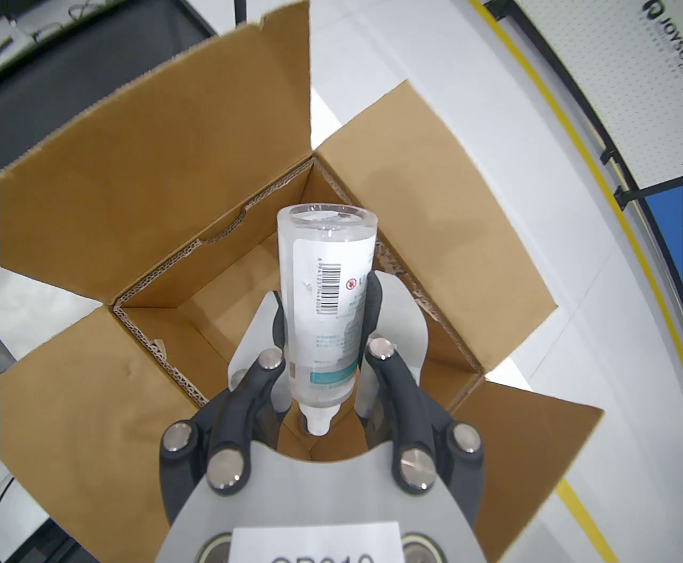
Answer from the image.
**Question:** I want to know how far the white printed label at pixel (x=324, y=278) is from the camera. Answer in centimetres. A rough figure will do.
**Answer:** about 10 centimetres

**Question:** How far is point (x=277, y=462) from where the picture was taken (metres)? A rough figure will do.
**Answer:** about 0.06 metres

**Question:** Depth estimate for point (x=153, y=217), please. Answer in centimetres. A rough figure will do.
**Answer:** about 18 centimetres

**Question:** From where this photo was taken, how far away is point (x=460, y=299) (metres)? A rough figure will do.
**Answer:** about 0.27 metres

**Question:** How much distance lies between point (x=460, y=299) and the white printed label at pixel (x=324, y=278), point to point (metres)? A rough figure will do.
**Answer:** about 0.22 metres

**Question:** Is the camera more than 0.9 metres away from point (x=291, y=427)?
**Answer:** no

